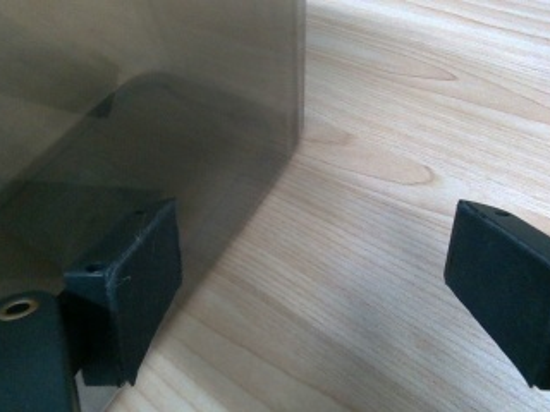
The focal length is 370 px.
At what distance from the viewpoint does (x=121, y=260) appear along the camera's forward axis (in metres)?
0.07

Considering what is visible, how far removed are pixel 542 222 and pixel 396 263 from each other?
58mm

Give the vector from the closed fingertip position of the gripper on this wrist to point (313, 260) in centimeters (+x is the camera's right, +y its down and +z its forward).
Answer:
(0.6, 1.3, 3.4)

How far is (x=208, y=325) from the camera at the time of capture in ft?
0.46

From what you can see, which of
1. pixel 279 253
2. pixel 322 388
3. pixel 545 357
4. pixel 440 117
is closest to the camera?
pixel 545 357

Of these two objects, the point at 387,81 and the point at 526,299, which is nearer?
the point at 526,299

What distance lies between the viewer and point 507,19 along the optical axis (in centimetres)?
20.7

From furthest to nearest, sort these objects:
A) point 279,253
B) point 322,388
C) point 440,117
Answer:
1. point 440,117
2. point 279,253
3. point 322,388

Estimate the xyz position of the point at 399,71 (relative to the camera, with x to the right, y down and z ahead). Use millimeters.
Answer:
(66, -71, 196)

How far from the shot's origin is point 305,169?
0.17 metres

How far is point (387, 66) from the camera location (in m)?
0.20

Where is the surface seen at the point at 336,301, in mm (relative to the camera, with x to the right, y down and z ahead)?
(22, 35, 137)

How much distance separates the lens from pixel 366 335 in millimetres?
129

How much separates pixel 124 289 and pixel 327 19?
0.711ft

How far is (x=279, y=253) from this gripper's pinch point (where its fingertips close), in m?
0.04

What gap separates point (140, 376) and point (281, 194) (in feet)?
0.29

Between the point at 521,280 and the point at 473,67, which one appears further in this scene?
the point at 473,67

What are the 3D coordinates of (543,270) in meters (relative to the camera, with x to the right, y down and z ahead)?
(0.050, 0.012, 0.069)

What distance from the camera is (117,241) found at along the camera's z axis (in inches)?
2.95

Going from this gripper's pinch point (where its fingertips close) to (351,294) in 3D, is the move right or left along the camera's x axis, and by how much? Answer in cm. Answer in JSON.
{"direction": "right", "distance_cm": 1.9}

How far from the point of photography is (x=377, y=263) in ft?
0.47

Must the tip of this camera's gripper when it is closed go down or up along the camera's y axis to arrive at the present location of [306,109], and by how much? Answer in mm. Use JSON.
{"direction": "up", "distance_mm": 58}

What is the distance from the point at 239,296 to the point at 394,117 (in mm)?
111

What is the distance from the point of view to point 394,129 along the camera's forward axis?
176 mm

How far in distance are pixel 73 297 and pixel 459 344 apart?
117 mm

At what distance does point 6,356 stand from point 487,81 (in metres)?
0.21

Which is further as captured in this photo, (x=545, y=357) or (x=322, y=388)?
(x=322, y=388)
